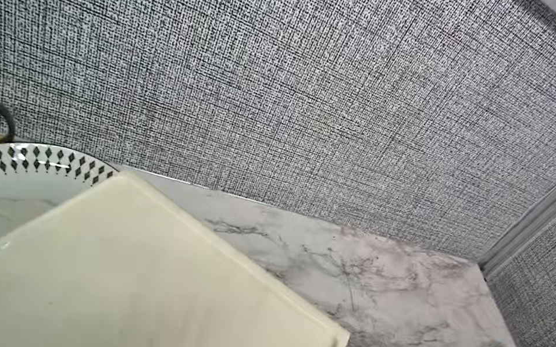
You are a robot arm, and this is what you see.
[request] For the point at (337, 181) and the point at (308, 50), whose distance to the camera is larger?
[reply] point at (337, 181)
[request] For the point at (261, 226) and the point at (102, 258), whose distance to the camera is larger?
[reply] point at (261, 226)
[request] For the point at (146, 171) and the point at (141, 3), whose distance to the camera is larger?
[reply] point at (146, 171)
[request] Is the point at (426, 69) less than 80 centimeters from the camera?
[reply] Yes
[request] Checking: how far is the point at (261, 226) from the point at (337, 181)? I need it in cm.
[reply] 15.8
